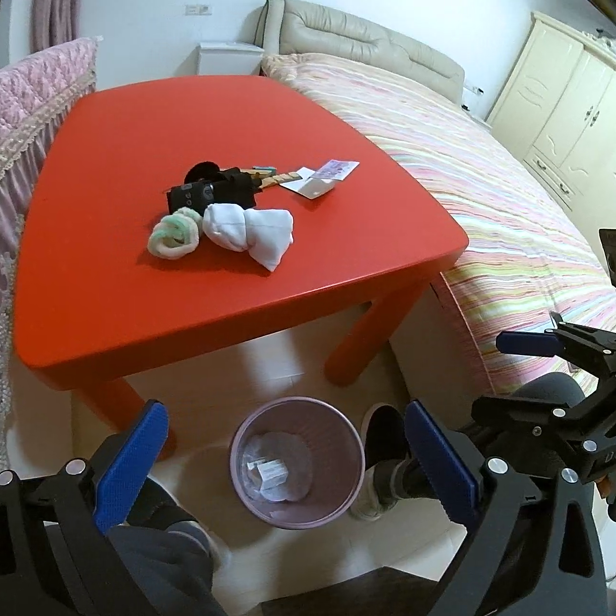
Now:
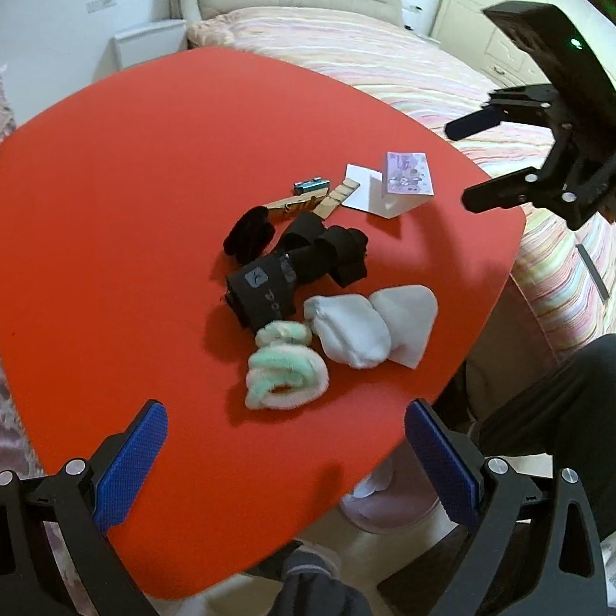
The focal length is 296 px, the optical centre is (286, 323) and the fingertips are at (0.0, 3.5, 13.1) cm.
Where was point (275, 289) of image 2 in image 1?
[192, 194]
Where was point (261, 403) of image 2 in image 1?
[156, 247]
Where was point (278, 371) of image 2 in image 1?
[169, 225]
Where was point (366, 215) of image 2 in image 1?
[294, 193]
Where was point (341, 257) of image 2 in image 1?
[238, 186]
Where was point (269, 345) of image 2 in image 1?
[174, 216]
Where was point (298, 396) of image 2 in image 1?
[178, 249]
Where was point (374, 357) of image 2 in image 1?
[233, 239]
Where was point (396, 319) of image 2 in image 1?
[253, 220]
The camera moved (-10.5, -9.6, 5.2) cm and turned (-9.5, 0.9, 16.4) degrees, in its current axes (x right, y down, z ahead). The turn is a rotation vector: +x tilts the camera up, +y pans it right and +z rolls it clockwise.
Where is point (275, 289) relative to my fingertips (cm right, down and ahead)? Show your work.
Match in image 1: (192, 194)
Lens distortion: too large to triangulate
Depth by eye: about 14.3 cm
Right of the camera = (x - centre x) * depth / focal length = (275 - 286) * 14.3 / 296 = -0.5 cm
Down from the camera = (y - centre y) * depth / focal length = (289 - 323) * 14.3 / 296 = -1.6 cm
Offset = (right, down, depth) - fingertips = (-0.5, -1.6, 14.3) - (0.0, 3.5, 13.1) = (-0.5, -5.1, 1.2) cm
Between the fingers? no
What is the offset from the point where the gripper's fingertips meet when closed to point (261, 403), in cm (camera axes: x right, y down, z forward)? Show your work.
Match in image 1: (156, 247)
Lens distortion: large, but it has little effect on this depth
With the camera's turn undone = (156, 247) rotated by (9.5, -0.9, -16.4) degrees = (120, 236)
Shift in y = 236 - 403 = -167 px
Pixels from centre = 236 - 323 = -87 px
Depth = (focal length * move down - pixels from centre * move ahead) / shift = (296 * (-9.6) - (-87) * 5.2) / (-167) = (-2841.6 - (-452.4)) / (-167) = -2389.2 / (-167) = 14.3 cm
Right of the camera = (x - centre x) * depth / focal length = (261 - 286) * 14.3 / 296 = -1.2 cm
Down from the camera = (y - centre y) * depth / focal length = (403 - 323) * 14.3 / 296 = 3.9 cm
Offset = (right, down, depth) - fingertips = (-1.2, 3.9, 14.3) - (0.0, 3.5, 13.1) = (-1.2, 0.4, 1.2) cm
Between the fingers? maybe
